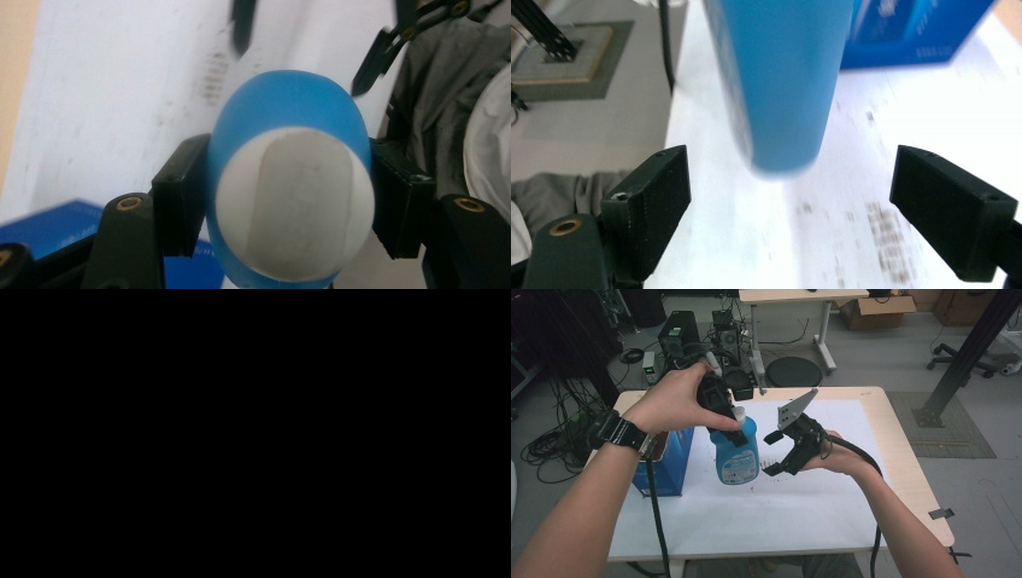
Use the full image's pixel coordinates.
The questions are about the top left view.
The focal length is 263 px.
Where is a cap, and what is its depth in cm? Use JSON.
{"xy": [295, 201], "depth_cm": 6.7}
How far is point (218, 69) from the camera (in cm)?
36.0
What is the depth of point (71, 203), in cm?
37.4
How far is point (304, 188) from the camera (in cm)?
6.7
